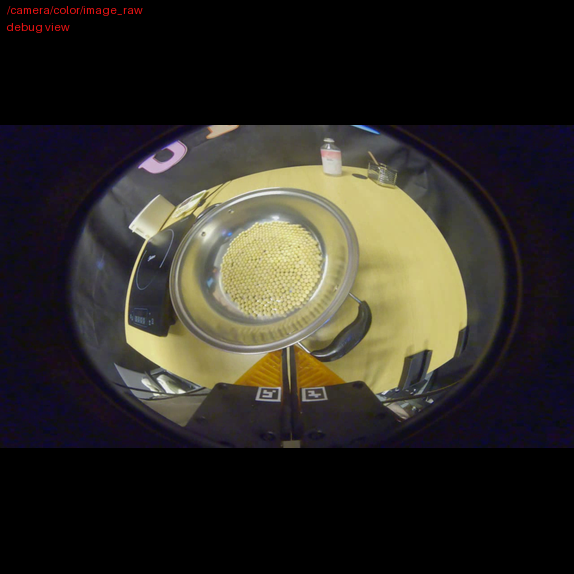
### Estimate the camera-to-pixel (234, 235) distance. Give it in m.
~0.238 m

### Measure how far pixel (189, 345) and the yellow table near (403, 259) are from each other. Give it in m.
~0.435 m

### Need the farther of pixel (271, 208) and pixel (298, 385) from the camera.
pixel (271, 208)

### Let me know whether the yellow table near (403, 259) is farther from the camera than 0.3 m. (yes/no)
no

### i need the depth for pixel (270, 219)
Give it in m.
~0.234 m

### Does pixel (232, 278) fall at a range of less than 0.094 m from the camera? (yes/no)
no

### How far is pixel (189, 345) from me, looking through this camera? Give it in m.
~0.207 m

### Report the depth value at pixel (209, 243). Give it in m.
~0.223 m

